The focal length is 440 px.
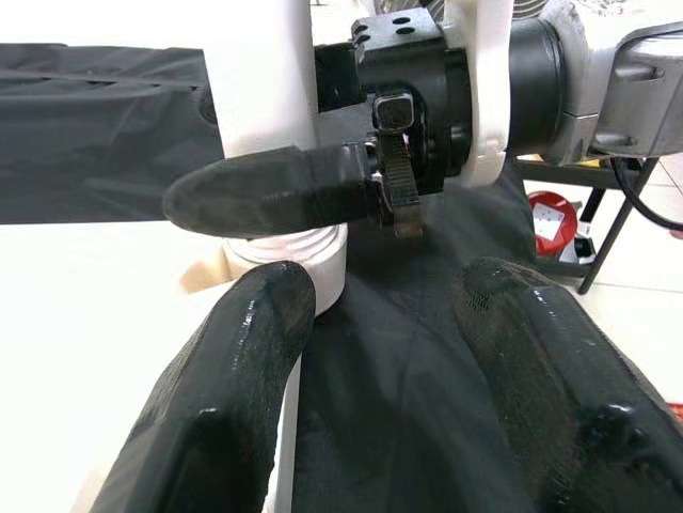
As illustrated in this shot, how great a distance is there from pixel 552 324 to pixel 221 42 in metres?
0.121

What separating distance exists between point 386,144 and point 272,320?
0.074 m

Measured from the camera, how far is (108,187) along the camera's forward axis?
0.286 metres

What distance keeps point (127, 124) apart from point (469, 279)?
1.108 ft

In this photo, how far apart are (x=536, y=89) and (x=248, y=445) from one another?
12.9 cm

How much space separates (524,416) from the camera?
0.068 m

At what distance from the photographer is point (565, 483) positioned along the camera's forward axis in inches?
2.39

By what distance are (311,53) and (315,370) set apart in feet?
0.403

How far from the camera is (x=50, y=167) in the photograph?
30.8 centimetres

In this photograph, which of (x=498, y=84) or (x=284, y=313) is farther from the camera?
(x=498, y=84)

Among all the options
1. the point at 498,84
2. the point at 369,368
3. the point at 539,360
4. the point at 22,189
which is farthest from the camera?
the point at 22,189

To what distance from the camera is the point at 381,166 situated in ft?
0.423

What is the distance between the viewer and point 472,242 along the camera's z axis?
247 mm

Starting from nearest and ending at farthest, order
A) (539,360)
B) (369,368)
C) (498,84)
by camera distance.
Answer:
(539,360) → (498,84) → (369,368)

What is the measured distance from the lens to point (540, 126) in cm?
14.0

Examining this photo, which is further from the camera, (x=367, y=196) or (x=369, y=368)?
(x=369, y=368)

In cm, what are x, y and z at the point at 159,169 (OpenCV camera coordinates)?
(-12.7, -5.9, 29.6)

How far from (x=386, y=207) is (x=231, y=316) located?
0.233 feet

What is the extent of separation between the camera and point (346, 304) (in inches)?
8.46

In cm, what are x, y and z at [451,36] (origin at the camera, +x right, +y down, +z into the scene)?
(3.1, -6.3, 12.5)

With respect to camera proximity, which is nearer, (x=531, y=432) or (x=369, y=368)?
(x=531, y=432)

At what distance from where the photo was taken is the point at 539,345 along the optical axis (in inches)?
2.53

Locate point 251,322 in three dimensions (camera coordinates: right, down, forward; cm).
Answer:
(-1.5, 1.1, 7.0)
